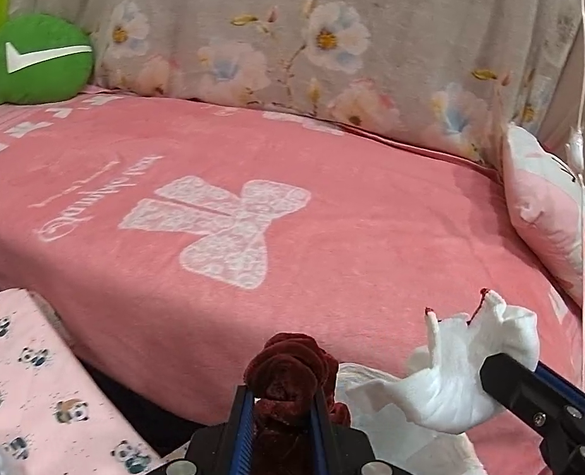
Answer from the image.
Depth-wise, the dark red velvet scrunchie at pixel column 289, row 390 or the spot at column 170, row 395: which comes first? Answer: dark red velvet scrunchie at pixel column 289, row 390
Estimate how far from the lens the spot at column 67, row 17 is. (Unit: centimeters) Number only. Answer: 92.6
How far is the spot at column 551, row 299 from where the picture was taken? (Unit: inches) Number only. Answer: 22.7
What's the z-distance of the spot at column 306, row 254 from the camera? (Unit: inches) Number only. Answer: 20.0
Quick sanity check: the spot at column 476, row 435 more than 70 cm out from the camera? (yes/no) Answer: No
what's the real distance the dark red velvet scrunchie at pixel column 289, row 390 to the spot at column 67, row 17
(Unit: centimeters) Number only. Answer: 131.0
